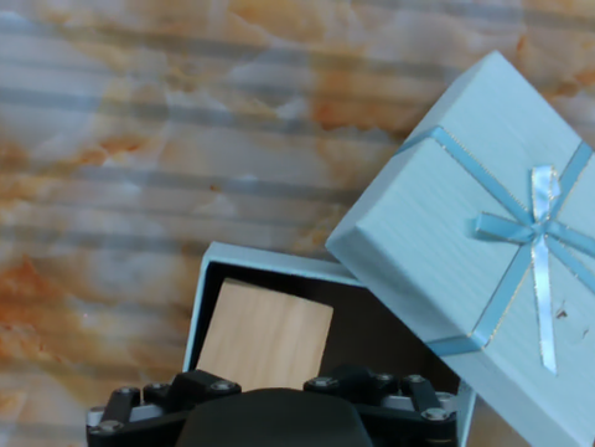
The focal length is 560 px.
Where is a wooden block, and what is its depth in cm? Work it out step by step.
Position in the image: (264, 345)
Edges: (210, 327), (321, 357)
Apparent size = √((321 - 210)² + (357 - 327)²) = 115 px
Physical size ≈ 5.8 cm
Depth = focal length × physical size / apparent size = 560 × 5.8 / 115 = 28.2 cm
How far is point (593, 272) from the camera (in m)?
0.291
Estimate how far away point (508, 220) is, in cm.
27.2
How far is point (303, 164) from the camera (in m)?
0.338
